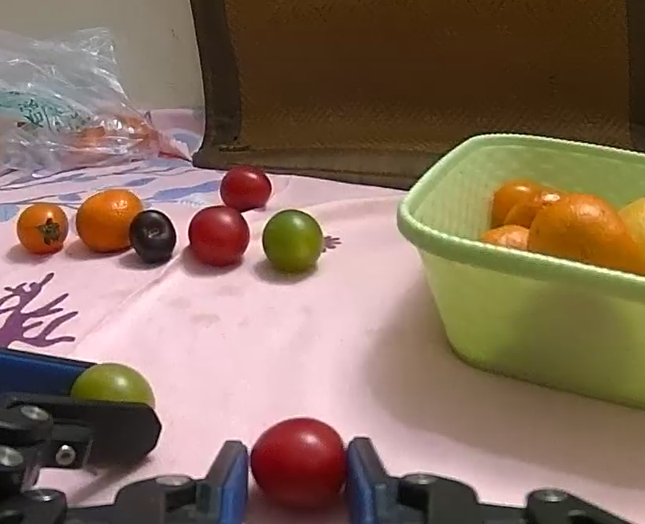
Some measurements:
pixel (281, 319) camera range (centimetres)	24
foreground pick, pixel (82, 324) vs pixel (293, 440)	pixel (293, 440)
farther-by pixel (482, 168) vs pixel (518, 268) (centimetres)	14
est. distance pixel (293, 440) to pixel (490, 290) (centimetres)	8
